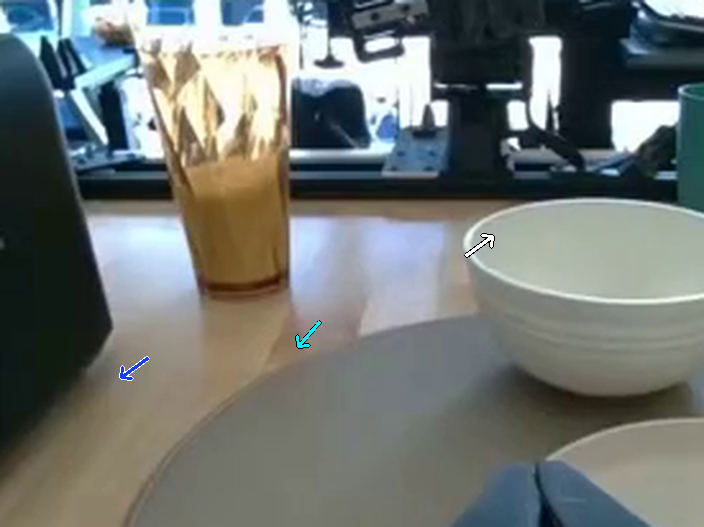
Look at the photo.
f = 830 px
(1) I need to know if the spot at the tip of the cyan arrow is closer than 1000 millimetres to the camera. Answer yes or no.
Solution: Yes
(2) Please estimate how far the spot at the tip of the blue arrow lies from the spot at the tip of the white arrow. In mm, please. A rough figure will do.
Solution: 226
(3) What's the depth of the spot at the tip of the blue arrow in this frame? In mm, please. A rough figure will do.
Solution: 485
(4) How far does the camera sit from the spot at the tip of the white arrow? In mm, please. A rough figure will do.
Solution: 472
